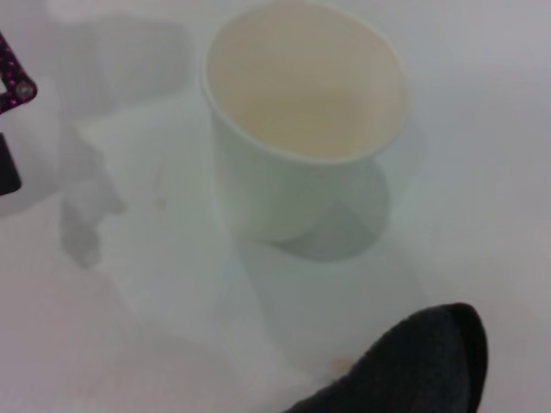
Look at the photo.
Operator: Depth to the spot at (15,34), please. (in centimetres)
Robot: ~27.9 centimetres
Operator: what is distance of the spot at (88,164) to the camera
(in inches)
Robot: ~9.9 inches
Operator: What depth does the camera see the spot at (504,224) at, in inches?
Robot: ~11.2 inches
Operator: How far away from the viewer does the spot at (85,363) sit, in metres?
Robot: ~0.209 metres
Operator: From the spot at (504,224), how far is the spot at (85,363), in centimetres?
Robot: ~21.9 centimetres
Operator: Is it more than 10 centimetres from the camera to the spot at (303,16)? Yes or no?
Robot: yes
